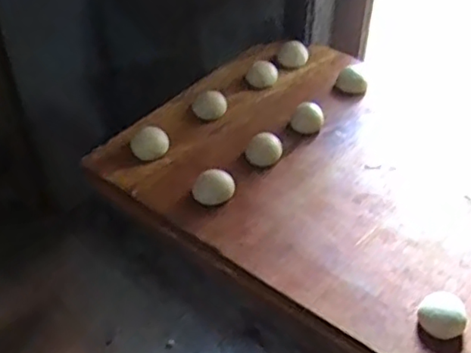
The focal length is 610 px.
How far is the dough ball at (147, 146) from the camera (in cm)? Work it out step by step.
Edges: (129, 143), (169, 143)
Actual size ≈ 4.9 cm
Size in pixels = 169 - 129 = 40 px
Depth = focal length · actual size / size in pixels = 610 · 4.9 / 40 = 74.7 cm
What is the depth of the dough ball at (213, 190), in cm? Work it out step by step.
Edges: (191, 188), (235, 188)
Actual size ≈ 5.0 cm
Size in pixels = 235 - 191 = 44 px
Depth = focal length · actual size / size in pixels = 610 · 5.0 / 44 = 69.3 cm
